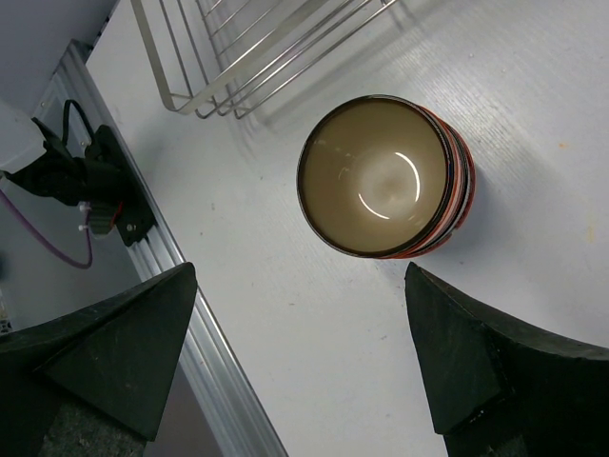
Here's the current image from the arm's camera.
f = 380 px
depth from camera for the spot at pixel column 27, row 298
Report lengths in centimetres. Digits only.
72.6
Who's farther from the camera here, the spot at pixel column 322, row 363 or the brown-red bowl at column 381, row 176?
spot at pixel column 322, row 363
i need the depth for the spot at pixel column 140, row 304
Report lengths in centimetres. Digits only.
10.3
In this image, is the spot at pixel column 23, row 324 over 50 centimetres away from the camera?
Yes.
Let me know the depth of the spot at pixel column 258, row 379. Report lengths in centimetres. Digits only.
44.1
